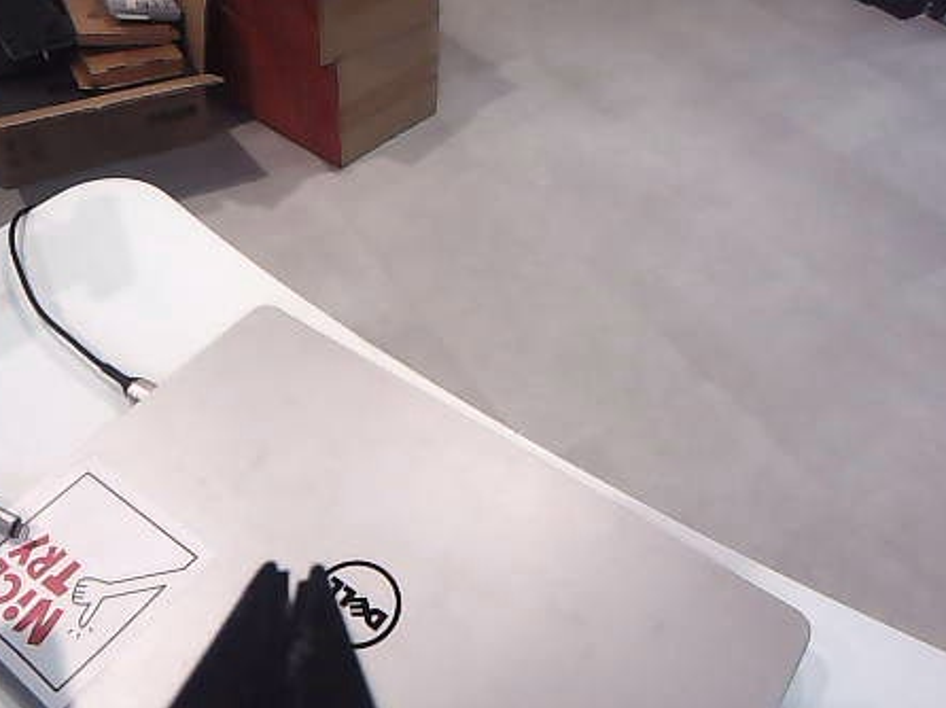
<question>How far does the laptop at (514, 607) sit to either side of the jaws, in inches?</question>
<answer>Right: 2.3 in.</answer>
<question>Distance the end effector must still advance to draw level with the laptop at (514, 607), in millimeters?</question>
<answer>Around 211 mm.</answer>
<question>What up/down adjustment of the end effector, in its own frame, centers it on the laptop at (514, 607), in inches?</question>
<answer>Down: 10.9 in.</answer>
